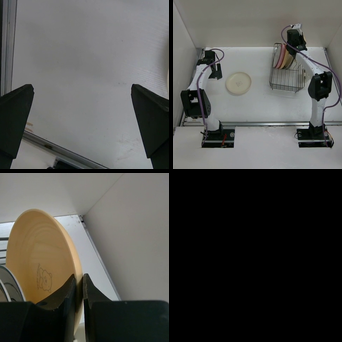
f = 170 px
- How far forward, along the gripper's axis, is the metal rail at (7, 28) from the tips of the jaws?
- 172 millimeters
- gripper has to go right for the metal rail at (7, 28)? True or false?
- false
